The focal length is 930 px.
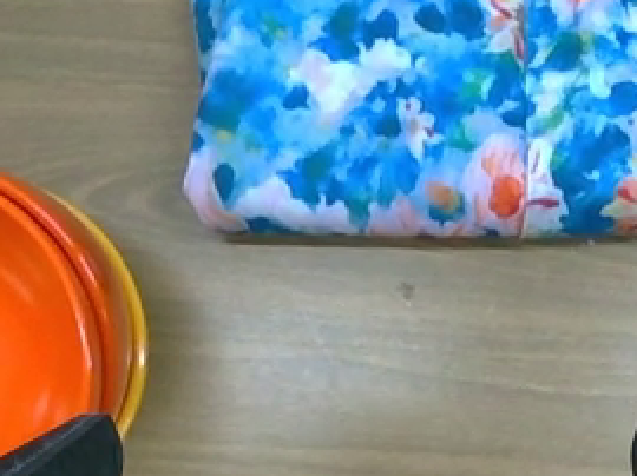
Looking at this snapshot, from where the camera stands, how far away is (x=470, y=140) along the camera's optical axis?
1.026 feet

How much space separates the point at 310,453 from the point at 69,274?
0.128 metres

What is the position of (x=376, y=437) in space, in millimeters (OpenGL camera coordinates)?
(22, -74, -337)

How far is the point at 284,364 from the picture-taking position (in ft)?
1.125

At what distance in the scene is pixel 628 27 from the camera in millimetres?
312

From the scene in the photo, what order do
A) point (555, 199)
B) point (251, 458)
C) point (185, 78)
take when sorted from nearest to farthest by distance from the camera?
1. point (555, 199)
2. point (251, 458)
3. point (185, 78)

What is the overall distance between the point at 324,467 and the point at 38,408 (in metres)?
0.113

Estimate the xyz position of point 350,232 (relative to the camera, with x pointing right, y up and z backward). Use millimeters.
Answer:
(12, 2, -328)

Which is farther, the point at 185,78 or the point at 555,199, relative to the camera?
the point at 185,78

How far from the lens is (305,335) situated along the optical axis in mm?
345

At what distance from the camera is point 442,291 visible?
0.345 meters

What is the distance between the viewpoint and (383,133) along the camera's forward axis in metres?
0.319

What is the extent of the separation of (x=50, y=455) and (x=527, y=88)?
234 mm

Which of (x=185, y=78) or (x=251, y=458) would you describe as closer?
(x=251, y=458)

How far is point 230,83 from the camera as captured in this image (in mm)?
323

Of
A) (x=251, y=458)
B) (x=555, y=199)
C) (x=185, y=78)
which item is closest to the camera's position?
(x=555, y=199)

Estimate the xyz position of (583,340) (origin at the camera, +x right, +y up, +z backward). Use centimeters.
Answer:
(10.0, -3.9, -34.0)

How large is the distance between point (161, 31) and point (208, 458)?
163 millimetres

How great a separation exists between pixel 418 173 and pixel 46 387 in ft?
0.448

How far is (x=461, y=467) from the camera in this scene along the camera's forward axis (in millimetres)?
333

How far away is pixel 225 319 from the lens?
13.67 inches

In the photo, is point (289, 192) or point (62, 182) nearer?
point (289, 192)

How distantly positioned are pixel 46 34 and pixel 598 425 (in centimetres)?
25.7
